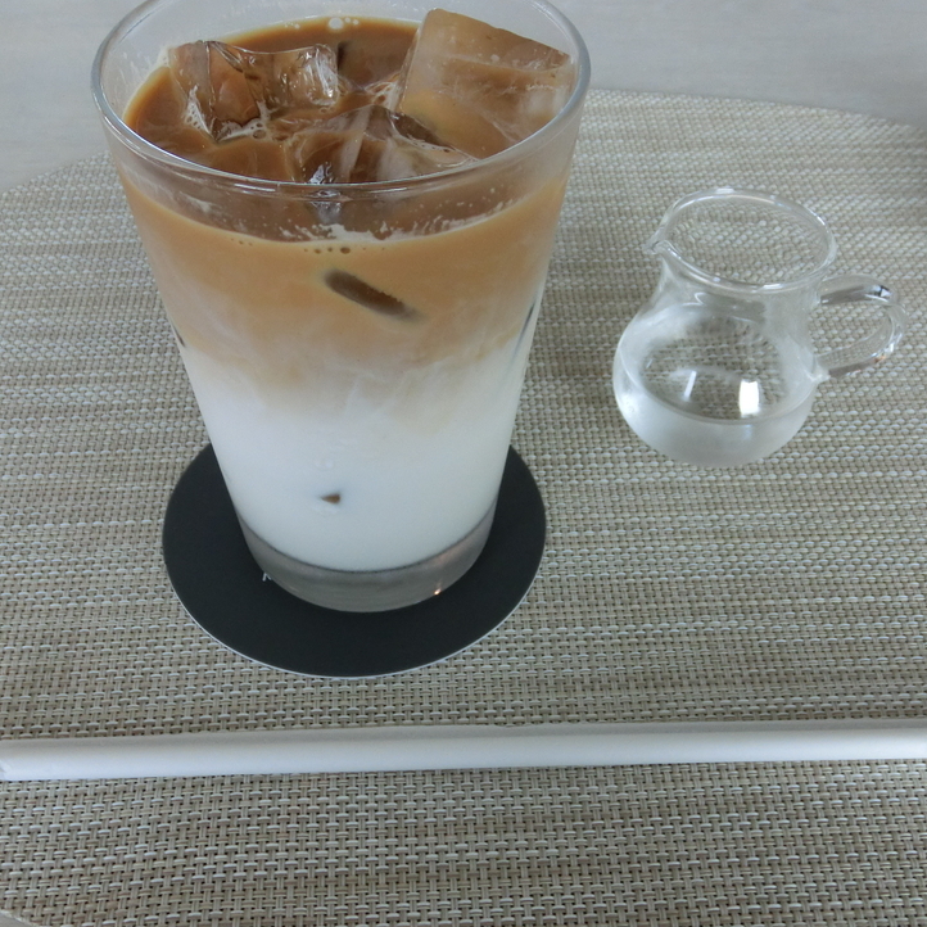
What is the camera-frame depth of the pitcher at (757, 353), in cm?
28.4
